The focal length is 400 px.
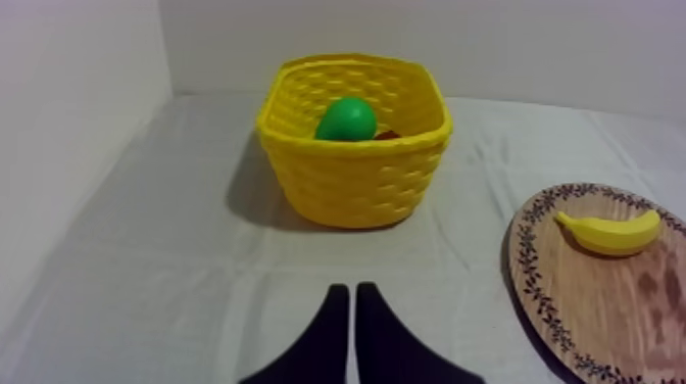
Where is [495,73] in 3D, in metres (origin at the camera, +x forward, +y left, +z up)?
(0.632, -0.268, 0.215)

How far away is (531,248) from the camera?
351mm

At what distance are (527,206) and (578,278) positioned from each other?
4.12 inches

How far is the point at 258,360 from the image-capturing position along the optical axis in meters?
0.283

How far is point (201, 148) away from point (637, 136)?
0.722 meters

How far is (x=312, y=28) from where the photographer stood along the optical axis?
0.617m

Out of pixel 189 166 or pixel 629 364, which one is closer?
pixel 629 364

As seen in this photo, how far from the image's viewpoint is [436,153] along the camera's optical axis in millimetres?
350

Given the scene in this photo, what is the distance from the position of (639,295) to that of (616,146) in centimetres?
32.2

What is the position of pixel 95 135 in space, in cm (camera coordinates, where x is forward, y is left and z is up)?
(46.2, 34.0, 8.3)

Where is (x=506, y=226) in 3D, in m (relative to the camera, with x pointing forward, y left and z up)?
(0.389, -0.172, -0.032)

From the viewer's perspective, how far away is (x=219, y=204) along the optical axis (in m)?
0.435

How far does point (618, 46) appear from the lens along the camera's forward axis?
0.568 meters

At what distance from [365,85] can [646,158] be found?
465 mm

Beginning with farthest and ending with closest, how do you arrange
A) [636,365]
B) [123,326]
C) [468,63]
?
[468,63] → [123,326] → [636,365]

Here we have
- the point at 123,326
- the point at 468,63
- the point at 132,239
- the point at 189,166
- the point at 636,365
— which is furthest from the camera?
the point at 468,63

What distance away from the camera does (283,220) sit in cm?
41.1

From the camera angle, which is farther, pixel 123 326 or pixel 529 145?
pixel 529 145

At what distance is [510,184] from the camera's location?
1.468ft

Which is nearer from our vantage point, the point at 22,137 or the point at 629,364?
the point at 629,364

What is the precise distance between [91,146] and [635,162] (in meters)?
0.789

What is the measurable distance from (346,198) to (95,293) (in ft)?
0.880

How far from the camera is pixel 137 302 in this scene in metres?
0.323
